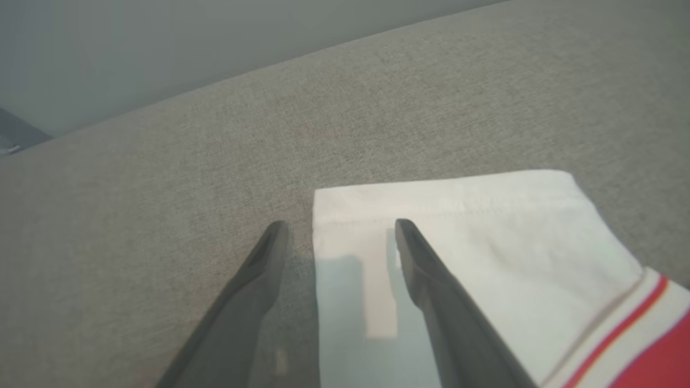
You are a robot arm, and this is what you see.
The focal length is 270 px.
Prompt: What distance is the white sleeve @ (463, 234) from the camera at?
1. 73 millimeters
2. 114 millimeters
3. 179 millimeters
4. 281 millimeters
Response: 2.

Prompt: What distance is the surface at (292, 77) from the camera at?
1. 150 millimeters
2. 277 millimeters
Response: 1.

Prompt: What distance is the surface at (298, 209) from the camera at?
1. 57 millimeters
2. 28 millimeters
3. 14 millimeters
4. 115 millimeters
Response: 4.

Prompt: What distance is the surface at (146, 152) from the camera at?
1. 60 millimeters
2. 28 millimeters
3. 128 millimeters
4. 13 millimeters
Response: 3.

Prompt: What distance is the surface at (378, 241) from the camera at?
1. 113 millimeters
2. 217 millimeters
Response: 1.

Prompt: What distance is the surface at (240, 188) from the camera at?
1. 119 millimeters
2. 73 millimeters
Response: 1.

